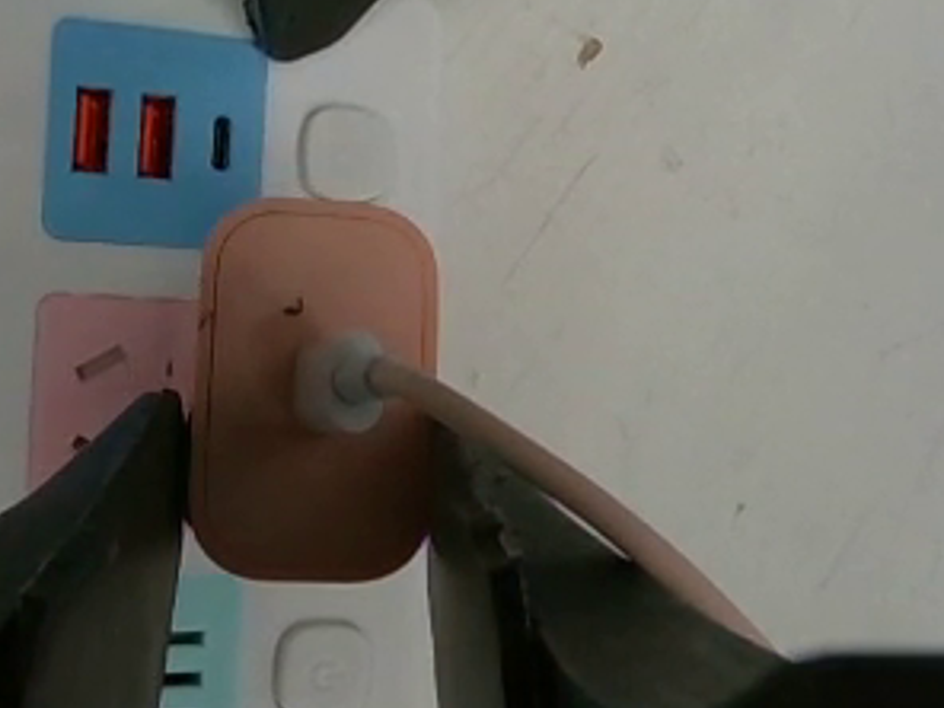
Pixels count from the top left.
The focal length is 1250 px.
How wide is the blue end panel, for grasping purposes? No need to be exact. 3 cm.
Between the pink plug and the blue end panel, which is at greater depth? The blue end panel.
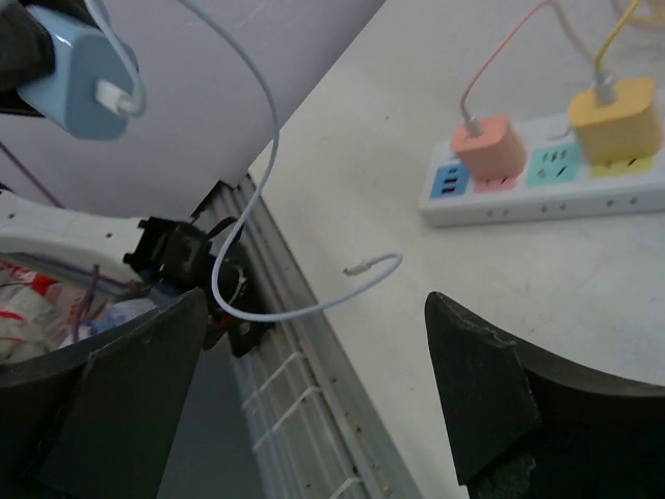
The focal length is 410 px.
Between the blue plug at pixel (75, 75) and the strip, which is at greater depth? The strip.
